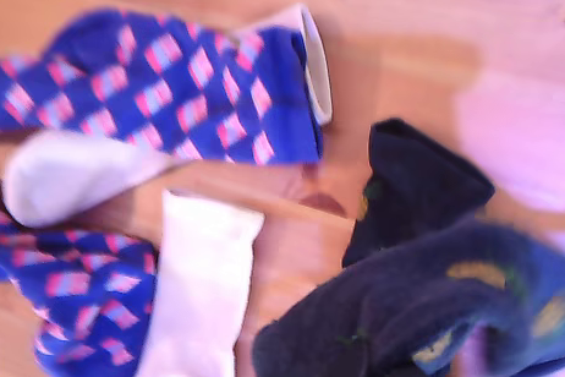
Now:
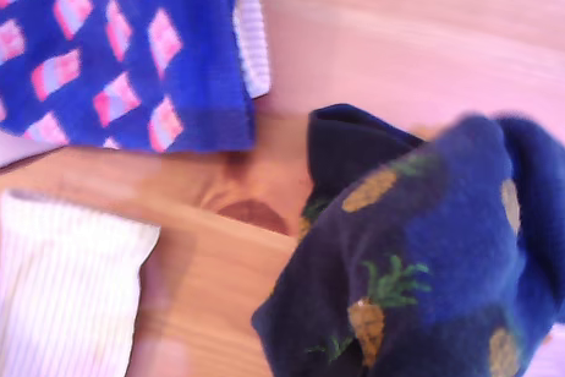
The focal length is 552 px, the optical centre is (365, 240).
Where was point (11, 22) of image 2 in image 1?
[163, 80]
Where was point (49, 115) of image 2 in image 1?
[189, 140]
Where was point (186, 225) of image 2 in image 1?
[279, 211]
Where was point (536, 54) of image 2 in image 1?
[525, 83]
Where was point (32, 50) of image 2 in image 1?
[177, 99]
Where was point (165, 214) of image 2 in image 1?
[266, 203]
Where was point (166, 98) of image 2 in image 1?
[263, 132]
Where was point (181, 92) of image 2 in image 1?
[272, 128]
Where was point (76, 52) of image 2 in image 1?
[204, 99]
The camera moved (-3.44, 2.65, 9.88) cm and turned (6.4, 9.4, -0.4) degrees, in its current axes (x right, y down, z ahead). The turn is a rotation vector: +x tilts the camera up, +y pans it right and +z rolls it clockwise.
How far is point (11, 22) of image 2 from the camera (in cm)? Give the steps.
In image 1: (163, 80)
Lens distortion: small
Corrected for the turn = (163, 80) rotated by (-6.4, -9.4, 0.4) degrees = (61, 134)
Disparity in y = 134 - 22 = 112 px
Pixels from centre = 134 - 240 = -106 px
Depth = (focal length × move down - pixels from centre × move ahead) / disparity = (552 × 2.65 - (-106) × 9.88) / 112 = (1462.8 - (-1047.28)) / 112 = 2510.08 / 112 = 22.4 cm
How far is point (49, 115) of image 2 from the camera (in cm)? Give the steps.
In image 1: (189, 140)
Lens distortion: small
Corrected for the turn = (189, 140) rotated by (-6.4, -9.4, 0.4) degrees = (87, 197)
Disparity in y = 197 - 115 = 82 px
Pixels from centre = 197 - 240 = -43 px
Depth = (focal length × move down - pixels from centre × move ahead) / disparity = (552 × 2.65 - (-43) × 9.88) / 82 = (1462.8 - (-424.84)) / 82 = 1887.64 / 82 = 23.0 cm
